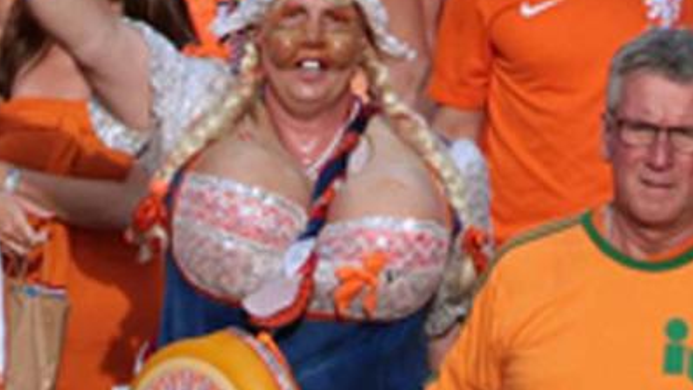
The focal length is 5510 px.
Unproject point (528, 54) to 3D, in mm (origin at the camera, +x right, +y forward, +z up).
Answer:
(542, 16449, 418)

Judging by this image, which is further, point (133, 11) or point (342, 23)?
point (133, 11)

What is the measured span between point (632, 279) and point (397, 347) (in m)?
0.88

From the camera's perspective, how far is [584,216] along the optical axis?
1295cm

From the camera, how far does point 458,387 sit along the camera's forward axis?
12875 mm

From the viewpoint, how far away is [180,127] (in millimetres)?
14018

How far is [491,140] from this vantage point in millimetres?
16791

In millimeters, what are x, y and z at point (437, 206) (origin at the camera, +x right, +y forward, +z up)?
(222, 13405, -27)

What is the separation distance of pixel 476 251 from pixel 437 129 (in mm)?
3235

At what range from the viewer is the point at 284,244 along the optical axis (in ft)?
43.4

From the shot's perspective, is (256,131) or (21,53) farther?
(21,53)

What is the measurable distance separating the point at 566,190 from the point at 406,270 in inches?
131

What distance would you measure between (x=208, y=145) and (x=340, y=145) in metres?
0.33

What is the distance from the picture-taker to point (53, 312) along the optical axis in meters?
15.3

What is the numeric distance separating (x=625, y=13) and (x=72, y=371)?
1.96 meters

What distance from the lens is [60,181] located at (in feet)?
52.3

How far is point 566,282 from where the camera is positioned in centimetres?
1266

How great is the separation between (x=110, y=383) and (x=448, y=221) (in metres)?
2.92

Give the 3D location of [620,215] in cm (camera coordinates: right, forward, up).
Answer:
(64, 1280, -5)

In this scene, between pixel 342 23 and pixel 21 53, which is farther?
pixel 21 53

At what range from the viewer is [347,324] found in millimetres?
13136
